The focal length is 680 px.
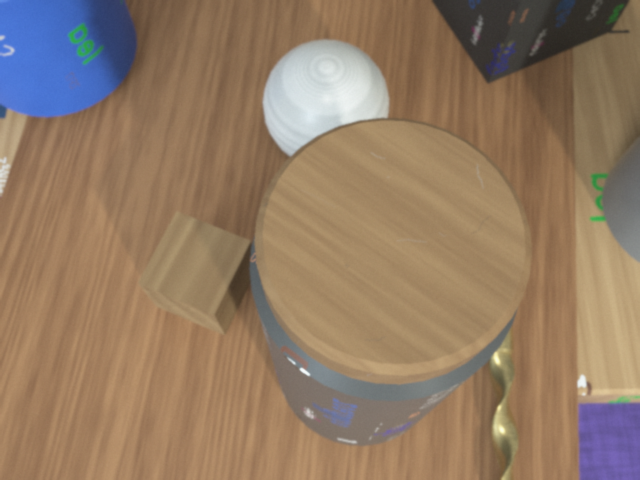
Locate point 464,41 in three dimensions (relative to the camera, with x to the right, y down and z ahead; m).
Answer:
(0.074, -0.102, 0.349)

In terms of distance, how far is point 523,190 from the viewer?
0.323 meters

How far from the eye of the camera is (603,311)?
302mm

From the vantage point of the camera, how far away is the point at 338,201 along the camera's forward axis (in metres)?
0.158

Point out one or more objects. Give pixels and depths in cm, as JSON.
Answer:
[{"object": "ball", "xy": [321, 92], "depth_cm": 27.9}, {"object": "cube", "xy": [199, 273], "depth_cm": 27.2}]

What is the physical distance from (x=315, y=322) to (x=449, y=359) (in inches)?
1.17

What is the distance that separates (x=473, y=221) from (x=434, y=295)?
2.0 centimetres

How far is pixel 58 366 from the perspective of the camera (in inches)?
11.48

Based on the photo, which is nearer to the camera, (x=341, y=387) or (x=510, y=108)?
(x=341, y=387)

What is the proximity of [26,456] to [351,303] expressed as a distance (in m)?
0.196

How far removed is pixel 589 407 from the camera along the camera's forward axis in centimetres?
106.5

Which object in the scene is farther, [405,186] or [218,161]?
[218,161]

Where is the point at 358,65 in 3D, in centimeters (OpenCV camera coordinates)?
(1.6, -7.3, 28.5)

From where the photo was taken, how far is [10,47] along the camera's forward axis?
0.282 metres

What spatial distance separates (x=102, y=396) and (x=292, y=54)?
16.7 cm

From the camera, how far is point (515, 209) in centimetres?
15.7

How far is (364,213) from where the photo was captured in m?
0.156

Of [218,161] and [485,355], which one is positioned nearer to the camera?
[485,355]
